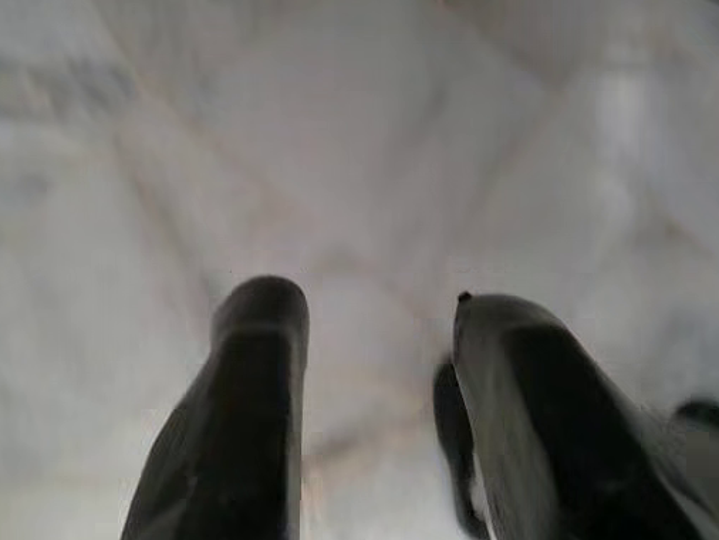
| pixel of the floor | column 81, row 122 |
| est. distance pixel column 642, row 246 to pixel column 399, row 215 | 26.6 centimeters |
| line length pixel column 650, row 71 to pixel column 607, row 323 | 29.2 centimeters |
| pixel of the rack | not in view |
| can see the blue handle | no |
